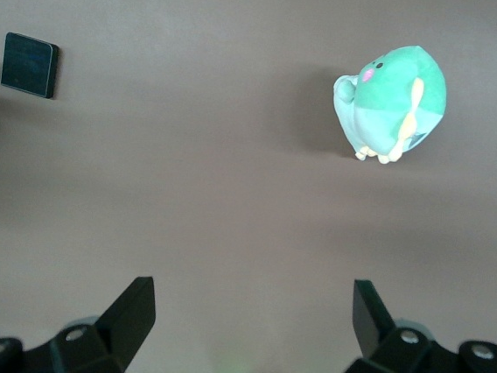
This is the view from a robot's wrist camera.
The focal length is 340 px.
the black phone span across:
81mm.
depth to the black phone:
528mm.
